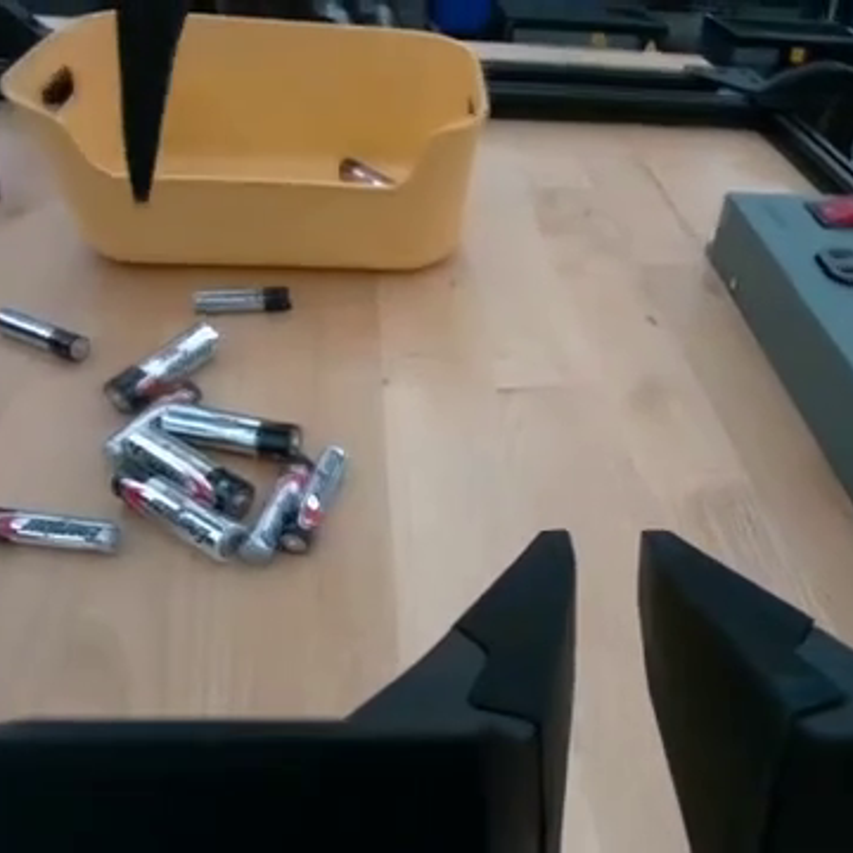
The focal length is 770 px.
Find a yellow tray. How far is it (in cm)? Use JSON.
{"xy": [299, 95], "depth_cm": 42.7}
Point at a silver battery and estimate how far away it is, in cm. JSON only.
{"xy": [209, 531], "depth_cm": 24.0}
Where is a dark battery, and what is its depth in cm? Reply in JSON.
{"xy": [325, 477], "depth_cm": 26.5}
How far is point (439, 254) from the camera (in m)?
0.381
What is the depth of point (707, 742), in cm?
7.7
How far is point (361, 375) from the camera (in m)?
0.320
